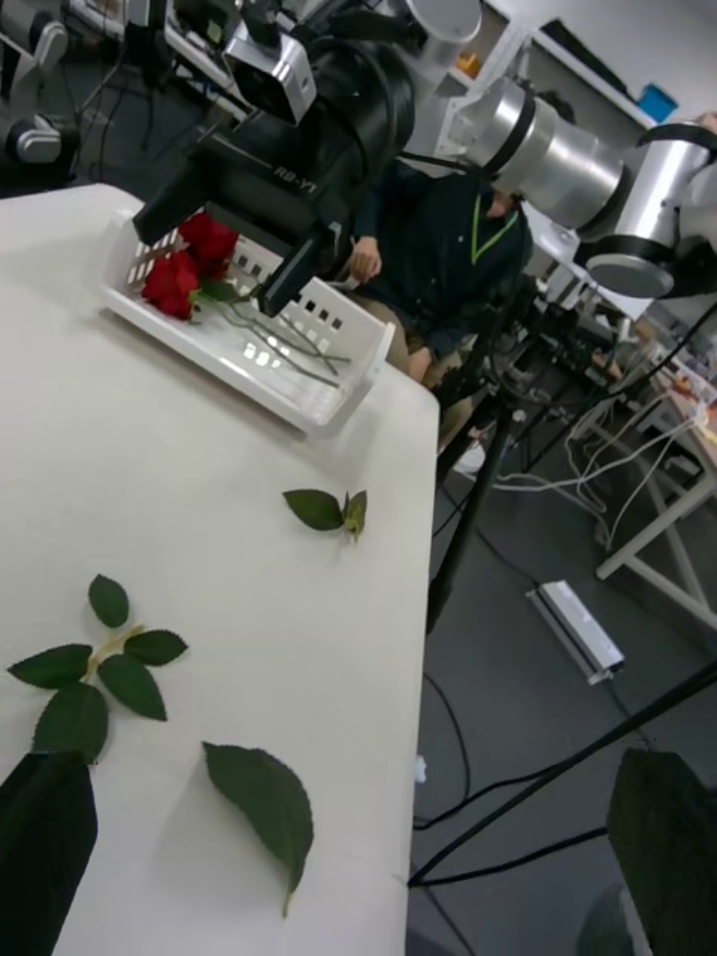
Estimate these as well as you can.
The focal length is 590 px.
the red flower seen at (x=171, y=284) width across: 6.3 cm
the red flower seen at (x=171, y=284) distance from lens: 76.1 cm
